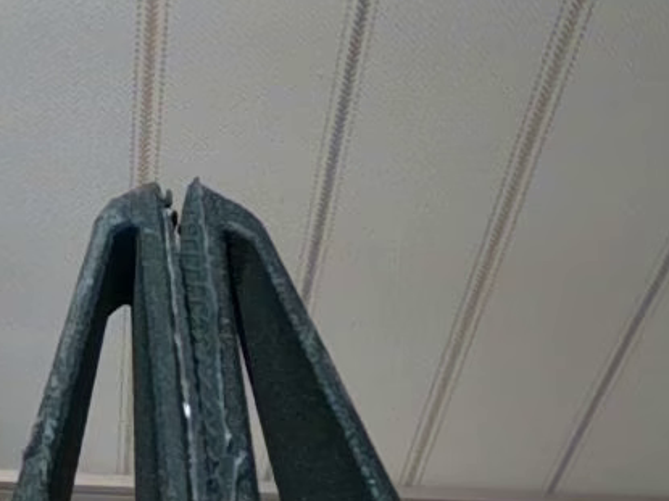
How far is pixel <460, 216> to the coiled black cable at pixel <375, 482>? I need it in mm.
I can't spot any coiled black cable.
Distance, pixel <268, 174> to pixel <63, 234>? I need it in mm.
The distance is about 148 millimetres.
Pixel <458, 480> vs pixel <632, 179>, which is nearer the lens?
Pixel <632, 179> is closer to the camera.
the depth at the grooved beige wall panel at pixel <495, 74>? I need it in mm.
About 667 millimetres.
